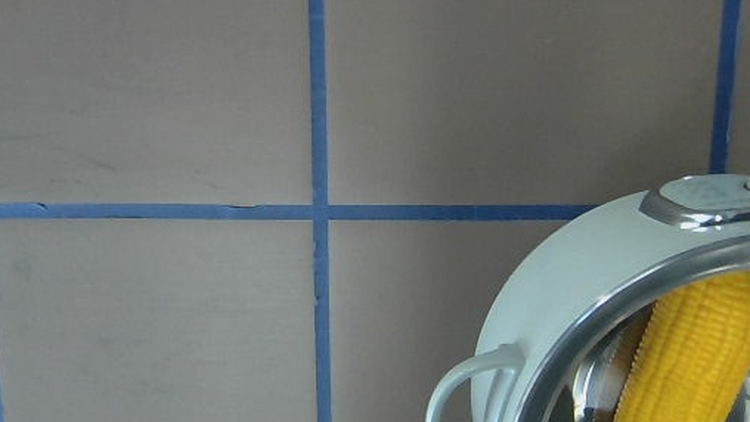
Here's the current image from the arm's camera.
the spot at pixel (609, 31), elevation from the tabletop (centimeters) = 0.0
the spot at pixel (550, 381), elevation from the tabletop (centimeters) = 13.6
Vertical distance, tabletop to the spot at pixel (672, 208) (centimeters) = 9.2
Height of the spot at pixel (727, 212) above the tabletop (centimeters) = 11.3
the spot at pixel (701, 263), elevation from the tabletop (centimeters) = 13.1
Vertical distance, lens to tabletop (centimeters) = 43.1
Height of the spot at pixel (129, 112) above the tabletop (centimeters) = 0.0
